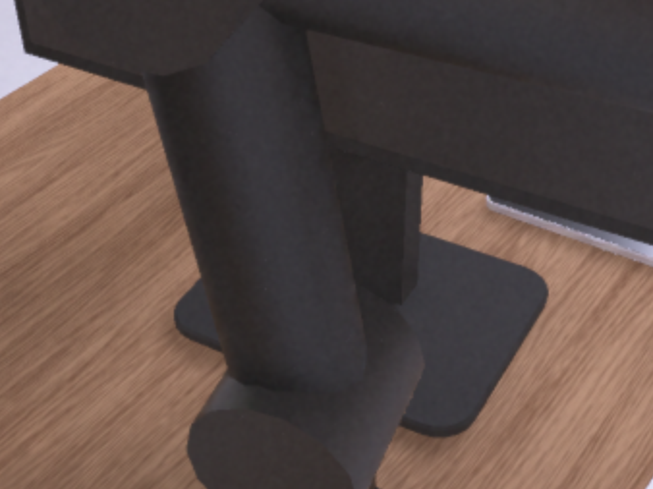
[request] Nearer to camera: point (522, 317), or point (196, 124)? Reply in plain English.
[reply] Point (196, 124).
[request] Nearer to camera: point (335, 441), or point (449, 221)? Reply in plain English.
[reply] Point (335, 441).
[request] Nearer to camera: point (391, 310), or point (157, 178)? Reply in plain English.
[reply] Point (391, 310).
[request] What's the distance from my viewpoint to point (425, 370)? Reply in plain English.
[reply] Around 73.8cm.
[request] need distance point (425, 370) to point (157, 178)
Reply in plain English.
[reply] Roughly 29.8cm in a straight line.
